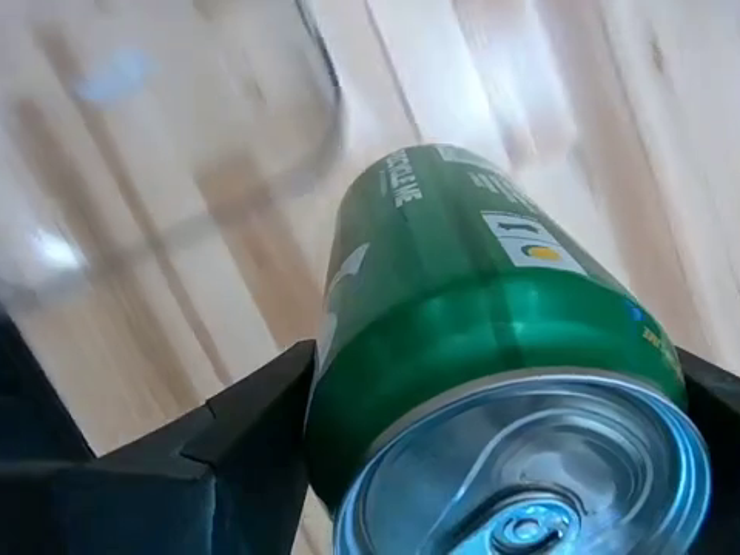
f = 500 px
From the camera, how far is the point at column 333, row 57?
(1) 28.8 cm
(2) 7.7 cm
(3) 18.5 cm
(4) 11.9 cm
(1)
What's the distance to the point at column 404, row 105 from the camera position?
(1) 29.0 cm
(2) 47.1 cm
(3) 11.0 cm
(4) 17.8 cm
(1)
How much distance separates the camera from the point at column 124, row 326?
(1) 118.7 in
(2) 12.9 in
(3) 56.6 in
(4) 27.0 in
(2)
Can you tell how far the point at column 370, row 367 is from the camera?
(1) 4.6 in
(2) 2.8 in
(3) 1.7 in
(2)
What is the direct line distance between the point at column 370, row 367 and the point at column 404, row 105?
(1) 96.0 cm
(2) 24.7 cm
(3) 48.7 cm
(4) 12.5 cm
(2)
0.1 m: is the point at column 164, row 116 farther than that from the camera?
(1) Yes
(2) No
(1)
